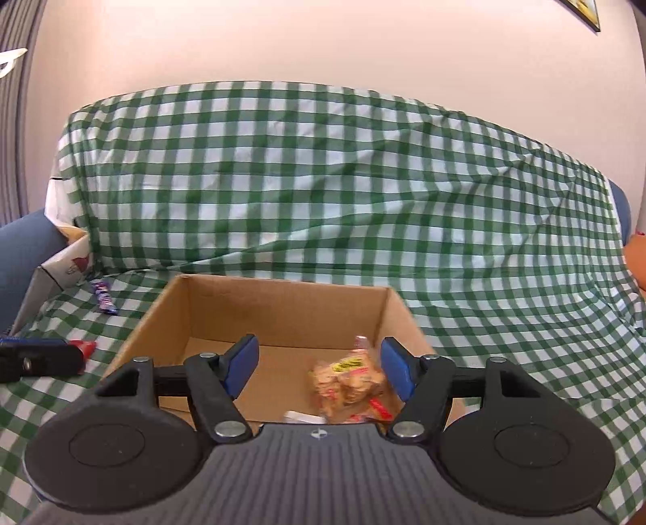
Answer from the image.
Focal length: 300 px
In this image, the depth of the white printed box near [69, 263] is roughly 430 mm.
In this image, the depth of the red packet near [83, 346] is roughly 340 mm.
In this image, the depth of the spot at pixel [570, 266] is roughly 656 mm.
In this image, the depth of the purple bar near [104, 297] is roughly 451 mm.
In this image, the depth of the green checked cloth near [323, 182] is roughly 569 mm.
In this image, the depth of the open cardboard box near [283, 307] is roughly 379 mm.
